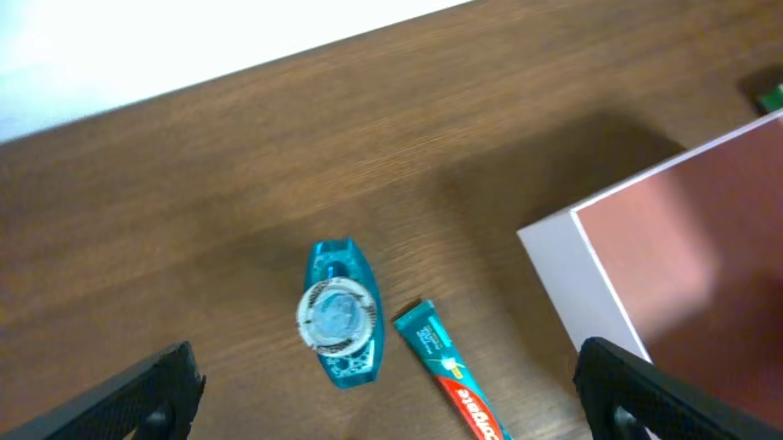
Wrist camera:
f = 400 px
If the toothpaste tube and the teal mouthwash bottle near (340, 311) were slid sideways until both sat on one line of sight from the camera, which would block the view of the other, the teal mouthwash bottle near (340, 311) or the toothpaste tube?
1. the toothpaste tube 2. the teal mouthwash bottle
Answer:
2.
To stretch a string straight from the camera to one object, which needs the longer string, the teal mouthwash bottle near (340, 311) or the toothpaste tube?
1. the teal mouthwash bottle 2. the toothpaste tube
Answer:
2.
